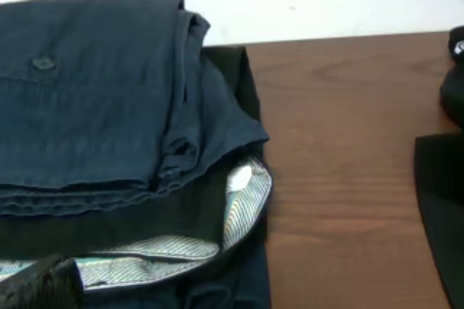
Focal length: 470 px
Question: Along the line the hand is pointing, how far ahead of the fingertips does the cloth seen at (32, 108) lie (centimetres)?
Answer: ~19.4 cm

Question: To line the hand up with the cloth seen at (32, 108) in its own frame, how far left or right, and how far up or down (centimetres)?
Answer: left: 17.1 cm; down: 5.6 cm

